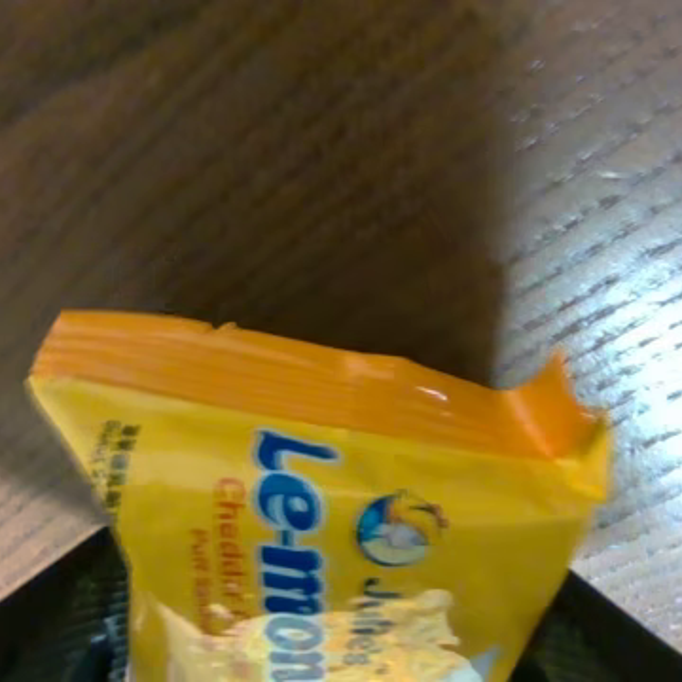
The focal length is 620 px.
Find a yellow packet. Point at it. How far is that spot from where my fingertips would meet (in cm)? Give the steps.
Where the fingertips would meet: at (302, 559), depth ≈ 9.5 cm
Yellow packet: at (351, 495), depth ≈ 6.2 cm
Ahead = object depth - fingertip depth = 6.2 - 9.5 = -3.3 cm
Right of the fingertips ≈ 0.5 cm
Down from the fingertips ≈ -1.8 cm
Total distance = √(ahead² + right² + down²) = √((-3.3)² + 0.5² + (-1.8)²) = 3.8 cm
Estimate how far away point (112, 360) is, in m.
0.066
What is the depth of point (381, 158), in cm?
6.9
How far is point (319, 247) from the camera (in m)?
0.075
